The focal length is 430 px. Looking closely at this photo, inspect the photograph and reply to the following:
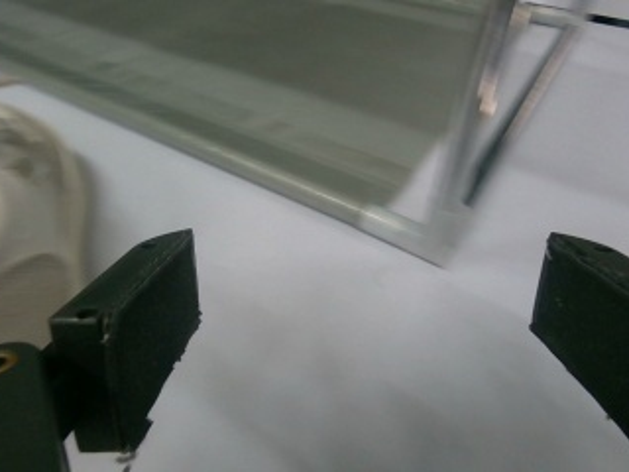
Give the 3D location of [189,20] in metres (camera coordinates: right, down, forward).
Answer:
(-0.096, -0.167, 0.331)

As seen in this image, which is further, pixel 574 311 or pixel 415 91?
pixel 415 91

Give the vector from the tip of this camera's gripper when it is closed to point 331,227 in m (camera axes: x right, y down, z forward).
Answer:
(-0.004, -0.010, 0.063)

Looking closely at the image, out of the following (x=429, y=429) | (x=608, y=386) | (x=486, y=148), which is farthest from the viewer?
(x=486, y=148)

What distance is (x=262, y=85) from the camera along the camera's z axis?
0.843 ft

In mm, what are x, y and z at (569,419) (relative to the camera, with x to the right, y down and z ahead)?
(73, 52, 120)

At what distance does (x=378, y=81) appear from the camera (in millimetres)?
259

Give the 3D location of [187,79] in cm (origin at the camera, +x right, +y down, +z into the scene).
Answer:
(-7.8, -9.6, 26.4)

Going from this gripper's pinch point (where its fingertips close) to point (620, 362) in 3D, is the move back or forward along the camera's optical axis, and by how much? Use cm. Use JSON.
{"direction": "back", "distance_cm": 3.9}

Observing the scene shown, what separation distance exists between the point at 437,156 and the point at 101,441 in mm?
180

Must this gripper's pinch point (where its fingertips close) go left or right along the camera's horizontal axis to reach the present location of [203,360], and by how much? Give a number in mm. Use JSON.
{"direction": "left", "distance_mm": 46}

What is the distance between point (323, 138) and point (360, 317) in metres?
0.11

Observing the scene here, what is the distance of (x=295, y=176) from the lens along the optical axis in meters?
0.19

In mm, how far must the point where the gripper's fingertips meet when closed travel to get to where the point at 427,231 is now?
52

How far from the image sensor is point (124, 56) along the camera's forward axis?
28.8cm

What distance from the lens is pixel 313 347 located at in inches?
5.42

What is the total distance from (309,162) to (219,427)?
12.3cm

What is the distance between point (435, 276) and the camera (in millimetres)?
156

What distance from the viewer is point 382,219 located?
0.536ft

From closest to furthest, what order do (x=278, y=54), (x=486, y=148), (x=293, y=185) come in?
(x=293, y=185) < (x=486, y=148) < (x=278, y=54)

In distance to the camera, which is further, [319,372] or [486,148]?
[486,148]

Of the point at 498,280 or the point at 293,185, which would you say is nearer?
the point at 498,280

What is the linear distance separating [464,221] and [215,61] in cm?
19.9

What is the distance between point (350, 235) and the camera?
17.2cm

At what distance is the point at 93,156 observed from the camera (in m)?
0.21

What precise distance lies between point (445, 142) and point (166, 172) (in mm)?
137

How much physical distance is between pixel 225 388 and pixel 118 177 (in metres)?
0.12
